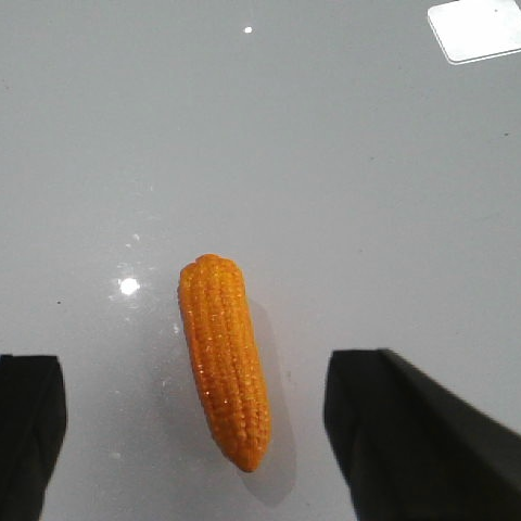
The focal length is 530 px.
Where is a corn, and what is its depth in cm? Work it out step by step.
Position in the image: (226, 366)
Edge pixels: (203, 255), (248, 472)
Apparent size = sqrt((248 - 203)**2 + (472 - 255)**2) = 222 px
True size ~ 13.7 cm
Distance from the camera = focal length * true size / apparent size = 530 * 13.7 / 222 = 32.7 cm
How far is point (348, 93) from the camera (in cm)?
46.5
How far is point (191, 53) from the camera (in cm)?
53.6
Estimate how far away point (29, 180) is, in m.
0.492
